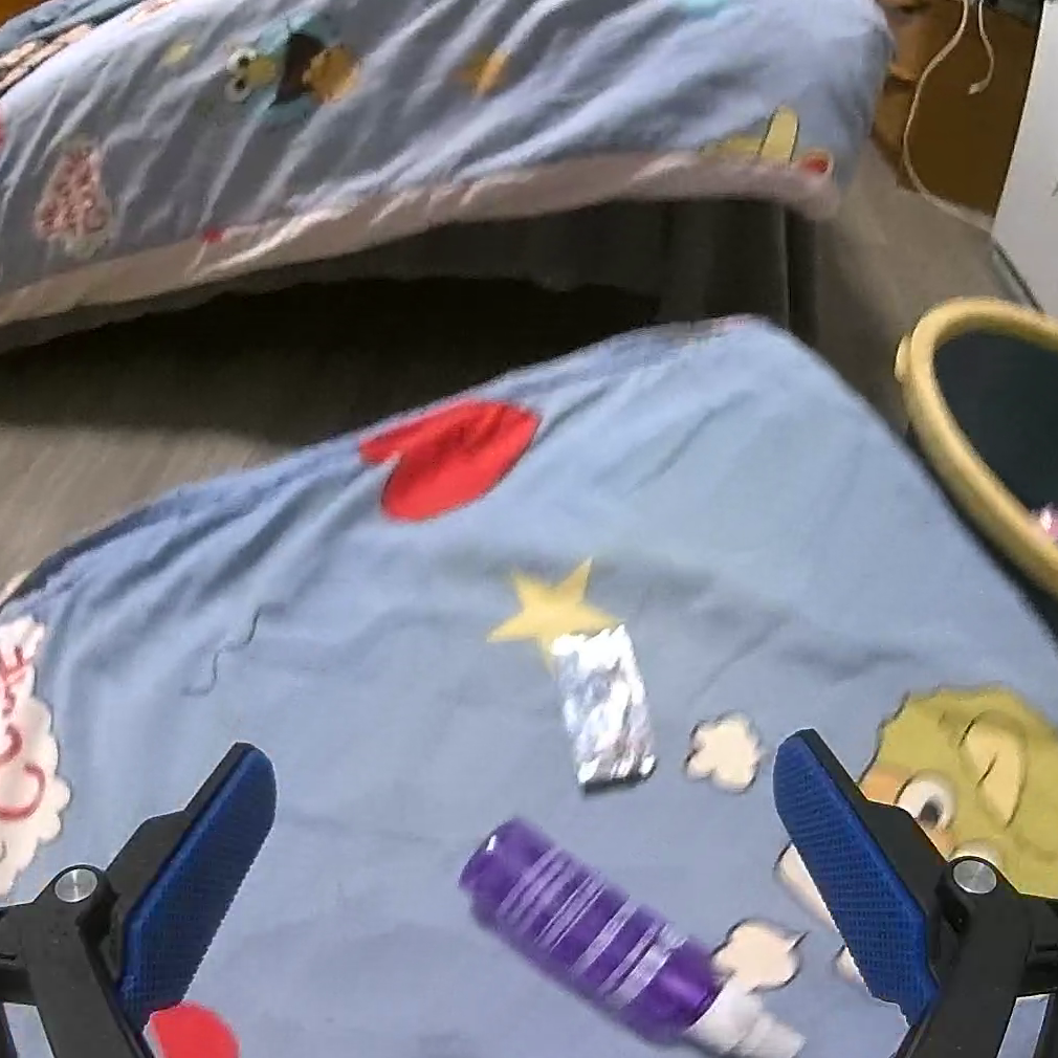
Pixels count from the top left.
Which is horizontally closer to the left edge of the image, the purple bottle at (605, 947) or the thin dark squiggle?
The thin dark squiggle.
Suppose we store range-from-camera for the purple bottle at (605, 947) and the thin dark squiggle. Which gets the maximum of the two ranges, the thin dark squiggle or the purple bottle at (605, 947)?
The thin dark squiggle.
Suppose a radar at the camera lens pinged once. Would the echo off the thin dark squiggle arrive before the echo off the purple bottle at (605, 947)?
No.
If the thin dark squiggle were knocked directly away from the foil wrapper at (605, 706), would it slide toward the left or right edge of the picture?
Left.
Reading the photo row by row from the bottom, which of the purple bottle at (605, 947) or the foil wrapper would you reach first?
The purple bottle.
